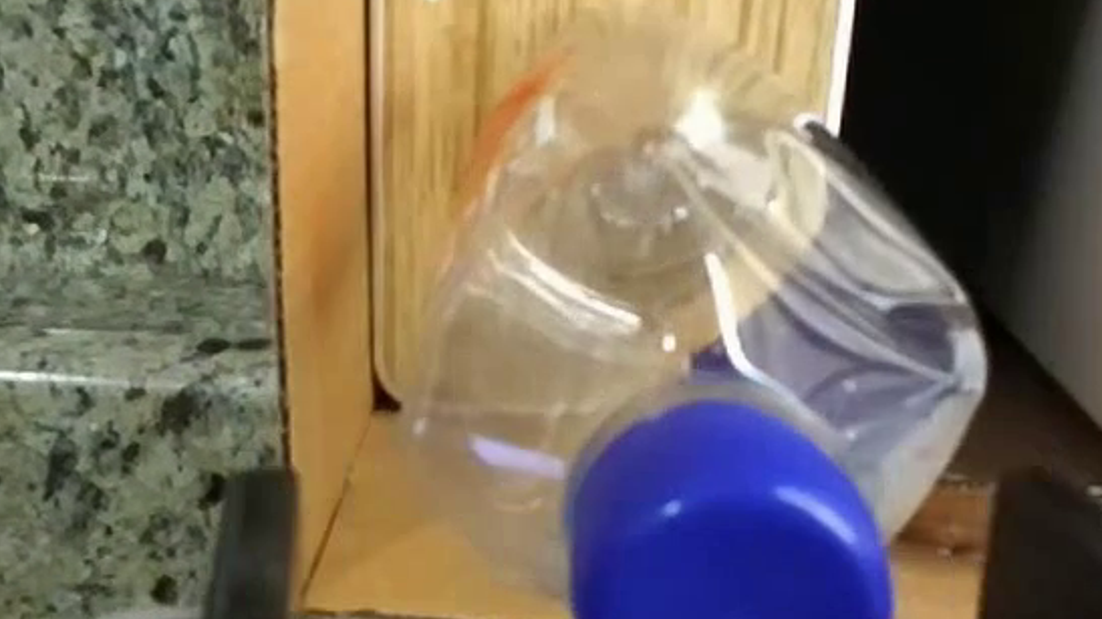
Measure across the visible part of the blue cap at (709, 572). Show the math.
Physical size ≈ 2.9 cm
Opposite edges: (571, 580), (889, 562)
Size in the image = √((889 − 571)² + (580 − 562)²) = 319 px
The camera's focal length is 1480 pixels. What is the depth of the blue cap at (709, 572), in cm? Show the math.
Distance = focal length × physical size / size in the image = 1480 × 2.9 / 319 = 13.5 cm
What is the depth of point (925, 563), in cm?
26.8
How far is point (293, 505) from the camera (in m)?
0.151
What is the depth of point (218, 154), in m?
0.483
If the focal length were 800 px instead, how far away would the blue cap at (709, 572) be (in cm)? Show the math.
Distance = focal length × physical size / size in the image = 800 × 2.9 / 319 = 7.3 cm
